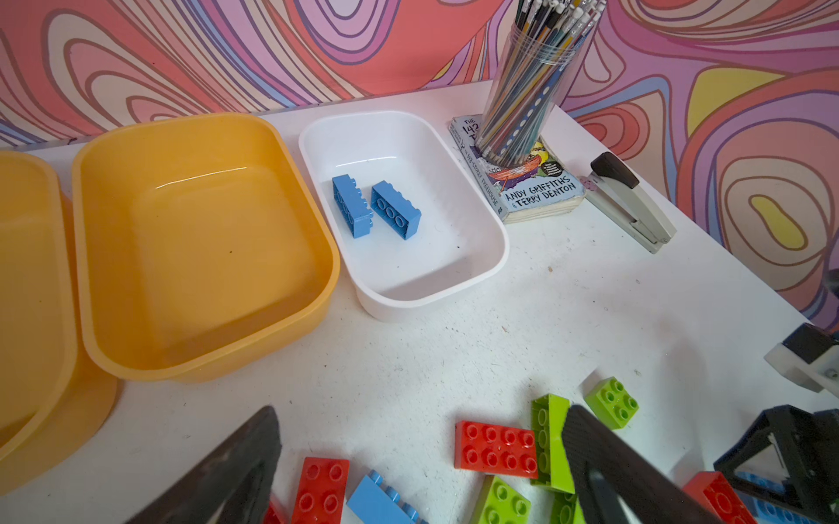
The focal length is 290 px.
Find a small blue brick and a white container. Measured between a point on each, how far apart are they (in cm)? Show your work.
Small blue brick: pixel (389, 202), depth ≈ 33.2 cm
White container: pixel (380, 146), depth ≈ 39.8 cm
Difference in the image plane ≈ 8.5 cm
Depth difference = 39.8 - 33.2 = 6.6 cm
Total distance = sqrt(difference in the image plane^2 + depth difference^2) = sqrt(8.5^2 + 6.6^2) = 10.8 cm
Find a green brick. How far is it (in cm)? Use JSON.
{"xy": [610, 401], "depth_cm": 27.1}
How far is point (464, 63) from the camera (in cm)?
59.8
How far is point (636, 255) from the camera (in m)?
0.417
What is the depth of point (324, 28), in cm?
42.5
